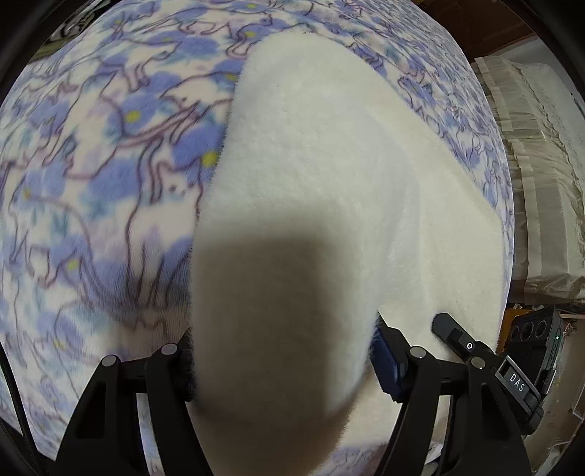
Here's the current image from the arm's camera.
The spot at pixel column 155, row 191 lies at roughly 127 millimetres from the camera.
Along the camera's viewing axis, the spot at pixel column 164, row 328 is 125 millimetres out.
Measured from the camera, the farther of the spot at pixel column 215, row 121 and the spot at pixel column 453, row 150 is the spot at pixel column 453, row 150.
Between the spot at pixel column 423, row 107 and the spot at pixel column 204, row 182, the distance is 308 millimetres.
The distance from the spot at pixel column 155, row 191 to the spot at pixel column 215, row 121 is 67 millimetres.
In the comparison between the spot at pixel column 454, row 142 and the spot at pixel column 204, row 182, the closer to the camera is the spot at pixel column 204, row 182.
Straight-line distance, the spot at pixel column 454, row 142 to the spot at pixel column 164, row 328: 426 millimetres.
